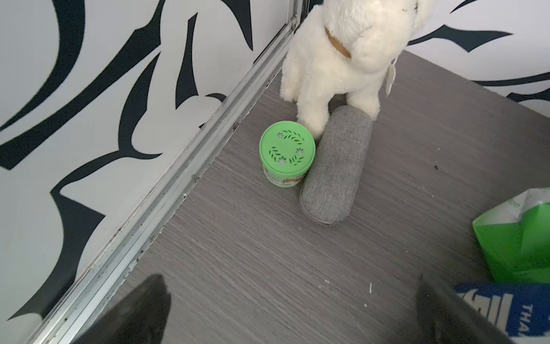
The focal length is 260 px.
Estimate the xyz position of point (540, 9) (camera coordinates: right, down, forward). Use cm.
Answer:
(37.0, -21.1, 32.0)

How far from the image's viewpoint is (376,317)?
293 mm

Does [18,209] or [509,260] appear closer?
[18,209]

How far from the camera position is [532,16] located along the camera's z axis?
1.084 ft

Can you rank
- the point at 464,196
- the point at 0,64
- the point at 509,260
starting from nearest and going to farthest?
1. the point at 0,64
2. the point at 509,260
3. the point at 464,196

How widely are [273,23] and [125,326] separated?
0.485 m

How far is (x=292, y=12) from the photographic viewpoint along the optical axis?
0.478 metres

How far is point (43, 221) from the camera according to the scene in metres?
0.266

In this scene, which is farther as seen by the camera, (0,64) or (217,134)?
(217,134)

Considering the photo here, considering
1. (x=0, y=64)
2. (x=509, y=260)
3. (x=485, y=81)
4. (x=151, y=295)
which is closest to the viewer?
(x=151, y=295)

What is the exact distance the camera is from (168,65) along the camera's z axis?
0.301 metres

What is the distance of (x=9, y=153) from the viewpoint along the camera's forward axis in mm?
207

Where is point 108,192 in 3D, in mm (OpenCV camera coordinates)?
(-200, 22, 324)

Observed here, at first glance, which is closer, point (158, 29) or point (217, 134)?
point (158, 29)

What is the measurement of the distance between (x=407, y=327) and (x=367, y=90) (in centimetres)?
26.4

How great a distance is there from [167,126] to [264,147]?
149mm

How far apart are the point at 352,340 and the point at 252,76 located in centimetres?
39.1

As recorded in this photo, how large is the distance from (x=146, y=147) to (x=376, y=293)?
327mm

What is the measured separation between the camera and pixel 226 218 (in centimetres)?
33.0

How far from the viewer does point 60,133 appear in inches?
9.18

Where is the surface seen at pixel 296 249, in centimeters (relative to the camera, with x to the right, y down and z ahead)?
(2.7, 8.5, 31.8)

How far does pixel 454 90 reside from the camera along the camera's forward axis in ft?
1.352

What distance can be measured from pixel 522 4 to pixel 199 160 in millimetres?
506
